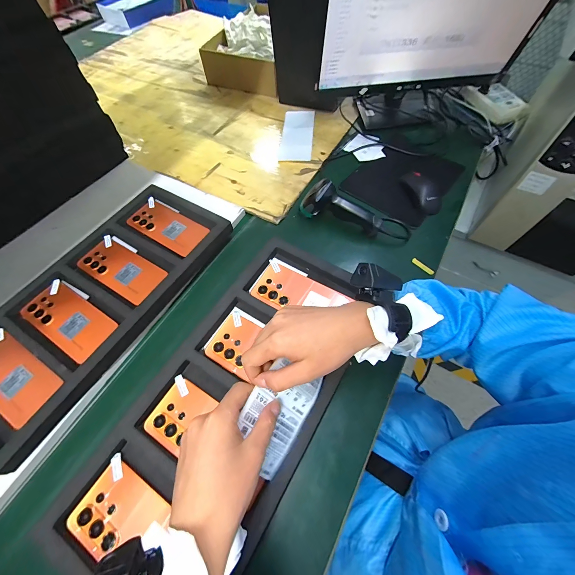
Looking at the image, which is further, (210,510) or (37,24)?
(37,24)

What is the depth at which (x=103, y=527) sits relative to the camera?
0.300 meters

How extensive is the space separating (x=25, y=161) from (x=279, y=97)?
64.3cm

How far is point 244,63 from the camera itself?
0.782 metres

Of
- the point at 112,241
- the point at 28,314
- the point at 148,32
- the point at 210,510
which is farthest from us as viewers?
the point at 148,32

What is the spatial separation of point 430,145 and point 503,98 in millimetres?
284

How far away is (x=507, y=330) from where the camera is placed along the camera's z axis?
31.5 cm

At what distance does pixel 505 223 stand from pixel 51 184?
1.063 m

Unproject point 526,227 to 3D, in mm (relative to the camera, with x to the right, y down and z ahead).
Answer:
(576, -145, 644)

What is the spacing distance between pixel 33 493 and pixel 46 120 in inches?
25.28

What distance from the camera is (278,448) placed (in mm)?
302

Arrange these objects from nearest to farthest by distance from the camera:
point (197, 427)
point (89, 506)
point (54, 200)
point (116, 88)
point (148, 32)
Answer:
1. point (197, 427)
2. point (89, 506)
3. point (54, 200)
4. point (116, 88)
5. point (148, 32)

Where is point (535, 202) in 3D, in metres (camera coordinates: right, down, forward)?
(0.527, -0.181, 0.568)

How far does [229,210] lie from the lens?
582 millimetres

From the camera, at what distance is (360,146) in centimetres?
69.5

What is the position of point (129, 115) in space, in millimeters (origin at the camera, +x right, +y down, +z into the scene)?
(-465, -505, 781)

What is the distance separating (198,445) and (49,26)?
0.713 meters

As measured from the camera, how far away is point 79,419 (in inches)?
15.75

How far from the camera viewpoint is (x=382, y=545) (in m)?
0.366

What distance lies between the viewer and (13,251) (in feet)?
1.811

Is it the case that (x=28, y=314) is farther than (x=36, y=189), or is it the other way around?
(x=36, y=189)

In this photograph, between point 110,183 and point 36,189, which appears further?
point 110,183

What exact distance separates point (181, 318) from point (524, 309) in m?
0.502
